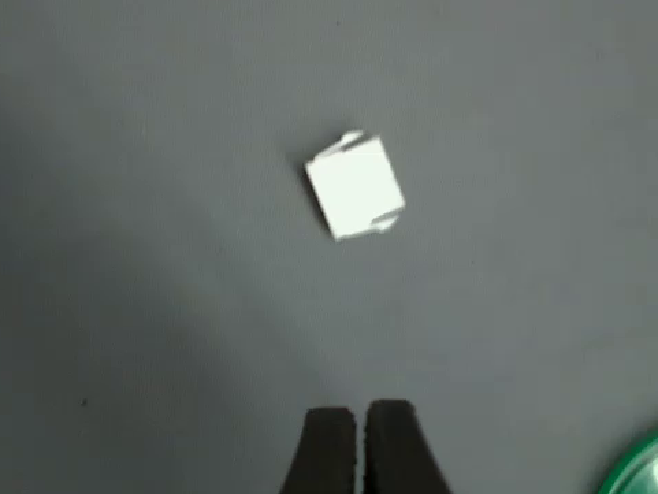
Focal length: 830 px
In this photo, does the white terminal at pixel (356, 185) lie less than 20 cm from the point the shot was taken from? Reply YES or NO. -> NO.
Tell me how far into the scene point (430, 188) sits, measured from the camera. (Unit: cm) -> I'd say 25.7 cm.
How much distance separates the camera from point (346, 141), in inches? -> Point (346, 141) sits about 9.8 in away.
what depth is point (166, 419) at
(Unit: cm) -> Roughly 25.4 cm from the viewpoint.
